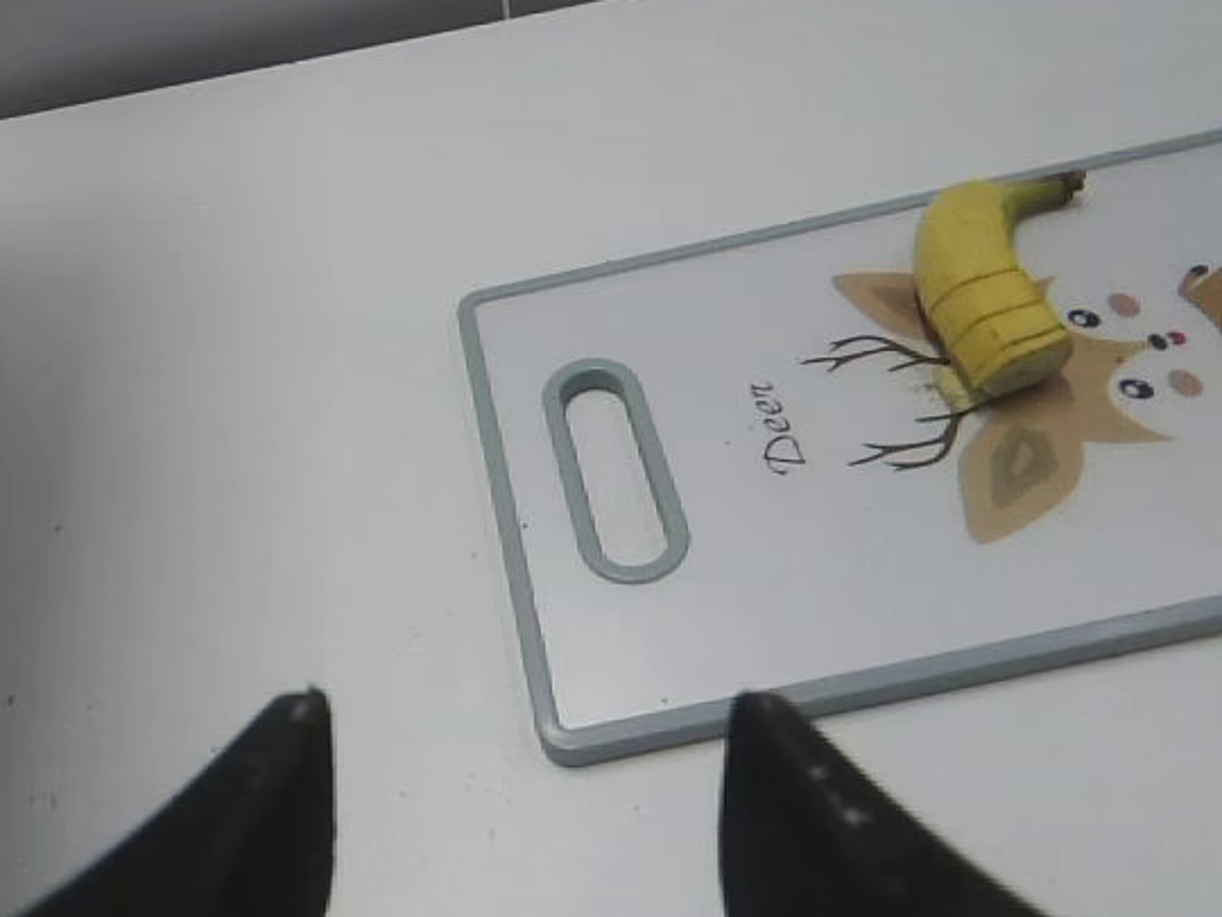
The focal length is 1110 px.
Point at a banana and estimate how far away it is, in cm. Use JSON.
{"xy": [999, 327], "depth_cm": 39.3}
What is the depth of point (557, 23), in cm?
62.5
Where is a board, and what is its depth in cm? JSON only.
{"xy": [863, 546], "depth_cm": 37.8}
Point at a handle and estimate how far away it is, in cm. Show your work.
Position in the image: (584, 376)
Edge pixels: (565, 487), (662, 455)
Apparent span = √((662 - 565)² + (487 - 455)²) = 102 px
Real span ≈ 3.8 cm
Depth = focal length × real span / apparent span = 1110 × 3.8 / 102 = 41.4 cm
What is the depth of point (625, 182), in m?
0.53
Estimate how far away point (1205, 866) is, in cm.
30.7
